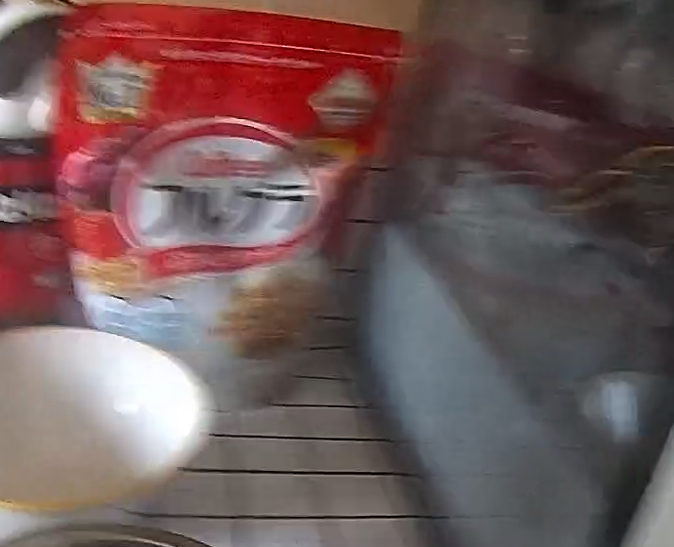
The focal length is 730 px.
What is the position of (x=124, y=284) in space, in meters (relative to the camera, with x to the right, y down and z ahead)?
(-0.122, 0.003, 0.405)

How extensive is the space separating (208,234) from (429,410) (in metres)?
0.160

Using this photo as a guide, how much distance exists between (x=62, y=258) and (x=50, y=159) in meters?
0.058

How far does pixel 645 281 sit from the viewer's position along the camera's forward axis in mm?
207

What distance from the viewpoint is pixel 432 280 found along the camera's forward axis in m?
0.378

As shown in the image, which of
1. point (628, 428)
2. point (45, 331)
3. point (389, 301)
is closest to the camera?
point (628, 428)

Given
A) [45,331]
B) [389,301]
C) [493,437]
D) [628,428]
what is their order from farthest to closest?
[389,301], [45,331], [493,437], [628,428]

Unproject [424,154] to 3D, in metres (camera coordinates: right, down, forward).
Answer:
(0.048, -0.068, 0.412)

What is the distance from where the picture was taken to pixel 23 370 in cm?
35.2

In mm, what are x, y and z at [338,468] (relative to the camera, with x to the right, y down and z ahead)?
(-1, 111, 411)

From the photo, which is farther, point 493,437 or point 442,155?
point 442,155

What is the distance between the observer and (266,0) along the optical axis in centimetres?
47.5

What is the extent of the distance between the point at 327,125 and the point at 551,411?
9.56 inches

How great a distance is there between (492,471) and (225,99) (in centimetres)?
24.8

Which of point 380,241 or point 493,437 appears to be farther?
point 380,241

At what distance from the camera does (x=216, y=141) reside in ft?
1.337

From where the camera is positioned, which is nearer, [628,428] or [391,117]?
[628,428]

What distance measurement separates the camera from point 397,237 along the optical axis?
17.25 inches

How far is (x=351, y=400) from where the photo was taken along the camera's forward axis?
0.474m

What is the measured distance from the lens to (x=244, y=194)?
423 mm

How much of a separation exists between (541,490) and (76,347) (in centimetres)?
24.6

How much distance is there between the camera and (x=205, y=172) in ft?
1.345

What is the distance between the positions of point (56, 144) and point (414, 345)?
23.2 cm
